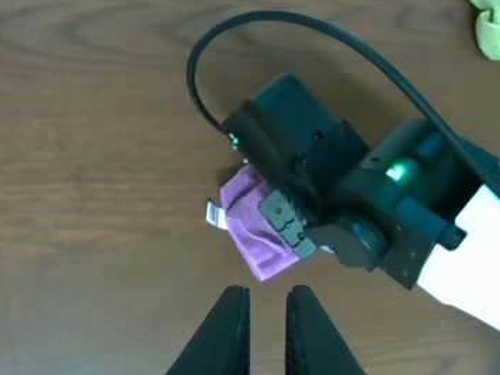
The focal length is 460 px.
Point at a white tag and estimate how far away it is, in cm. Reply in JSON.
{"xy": [215, 216], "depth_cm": 48.9}
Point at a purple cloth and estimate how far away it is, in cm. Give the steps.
Location: (268, 256)
Edge pixels: (236, 176), (275, 272)
Apparent span = sqrt((275 - 236)^2 + (272 - 176)^2) = 104 px
Real span ≈ 10.7 cm
Depth = focal length * real span / apparent span = 460 * 10.7 / 104 = 47.3 cm
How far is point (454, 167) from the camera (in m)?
0.240
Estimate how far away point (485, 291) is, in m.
0.215
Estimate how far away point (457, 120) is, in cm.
62.9
